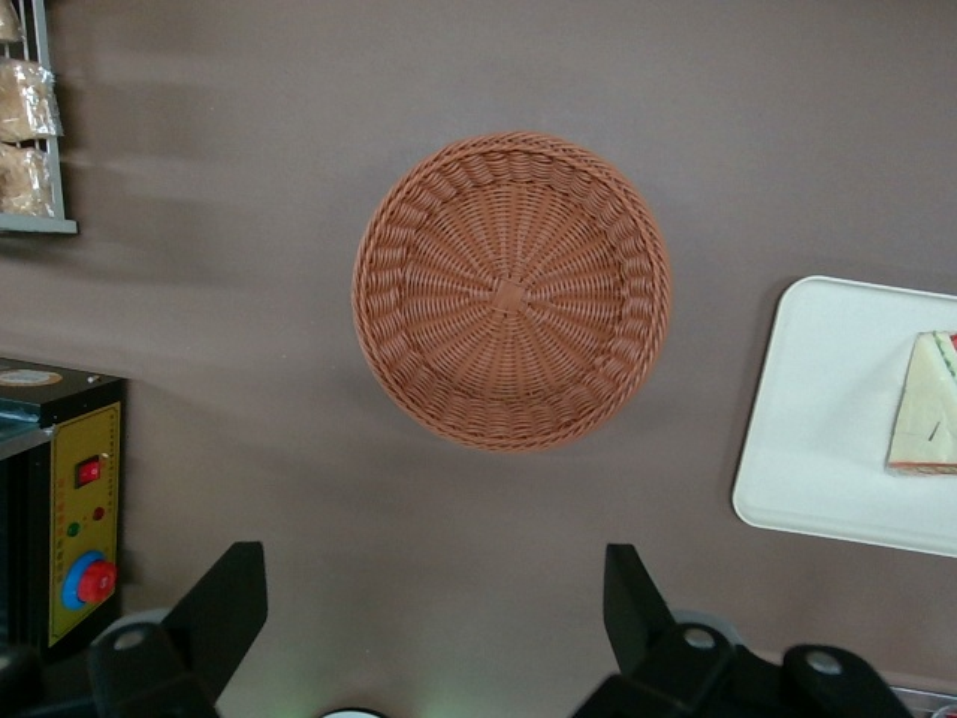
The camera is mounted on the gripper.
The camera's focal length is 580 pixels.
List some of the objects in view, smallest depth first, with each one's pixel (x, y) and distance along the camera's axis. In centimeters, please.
1. black and yellow machine: [62, 428]; 49.8 cm
2. gray metal rack: [33, 47]; 51.2 cm
3. brown wicker basket: [512, 290]; 57.1 cm
4. clear plastic wrapped food: [924, 431]; 58.9 cm
5. white tray: [815, 449]; 60.0 cm

